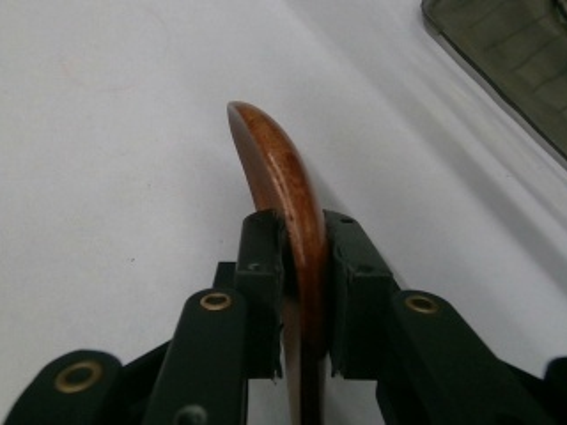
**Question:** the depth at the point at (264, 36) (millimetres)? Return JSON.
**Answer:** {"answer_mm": 137}

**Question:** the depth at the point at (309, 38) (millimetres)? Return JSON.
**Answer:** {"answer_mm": 138}

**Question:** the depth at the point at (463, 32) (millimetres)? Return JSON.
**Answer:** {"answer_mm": 129}

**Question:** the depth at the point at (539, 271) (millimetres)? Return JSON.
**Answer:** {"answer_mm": 115}

